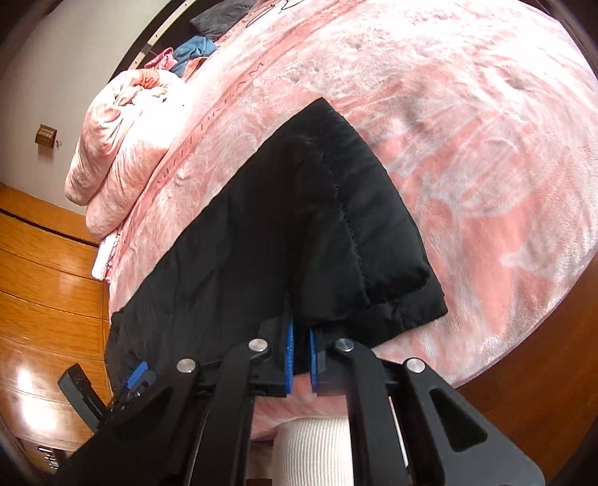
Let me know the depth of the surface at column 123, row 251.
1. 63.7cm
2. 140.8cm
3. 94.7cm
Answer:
1
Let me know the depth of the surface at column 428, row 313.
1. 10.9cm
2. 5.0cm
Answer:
1
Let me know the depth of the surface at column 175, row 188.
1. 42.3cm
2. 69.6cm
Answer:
1
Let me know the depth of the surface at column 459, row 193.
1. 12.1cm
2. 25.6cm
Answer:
1
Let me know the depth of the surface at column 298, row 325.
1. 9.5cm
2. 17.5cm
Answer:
1
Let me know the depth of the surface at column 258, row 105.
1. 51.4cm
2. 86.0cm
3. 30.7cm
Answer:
3
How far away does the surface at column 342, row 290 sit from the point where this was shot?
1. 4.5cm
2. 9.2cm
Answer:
2
